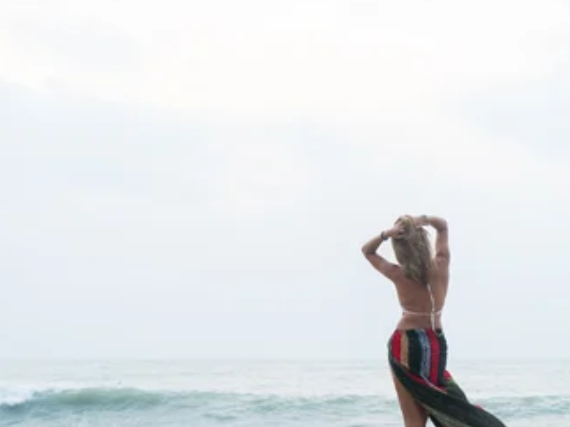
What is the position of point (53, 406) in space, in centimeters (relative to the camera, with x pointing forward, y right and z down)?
(2003, -546, 457)

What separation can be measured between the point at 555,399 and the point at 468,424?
14571mm

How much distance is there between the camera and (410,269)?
534 centimetres

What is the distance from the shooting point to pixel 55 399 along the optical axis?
67.3 feet

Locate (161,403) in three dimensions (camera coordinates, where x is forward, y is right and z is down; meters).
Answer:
(19.32, -2.82, 4.35)

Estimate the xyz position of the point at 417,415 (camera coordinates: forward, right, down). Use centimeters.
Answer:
(535, 85, 130)

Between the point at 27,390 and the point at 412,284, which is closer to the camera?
the point at 412,284

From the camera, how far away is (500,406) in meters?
17.6

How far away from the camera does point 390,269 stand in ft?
17.9

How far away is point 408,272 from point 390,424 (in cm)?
1107

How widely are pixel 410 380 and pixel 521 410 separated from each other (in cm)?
1305

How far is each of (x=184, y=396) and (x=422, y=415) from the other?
49.1ft

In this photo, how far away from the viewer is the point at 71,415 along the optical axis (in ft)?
61.9

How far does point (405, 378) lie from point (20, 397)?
17.4m

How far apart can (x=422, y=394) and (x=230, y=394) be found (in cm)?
1508

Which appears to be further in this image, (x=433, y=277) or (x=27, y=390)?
(x=27, y=390)

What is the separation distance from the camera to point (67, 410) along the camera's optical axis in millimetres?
19590

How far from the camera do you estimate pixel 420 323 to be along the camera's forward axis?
539cm

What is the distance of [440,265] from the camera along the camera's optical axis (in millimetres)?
5326

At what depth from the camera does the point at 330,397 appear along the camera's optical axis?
19664 mm
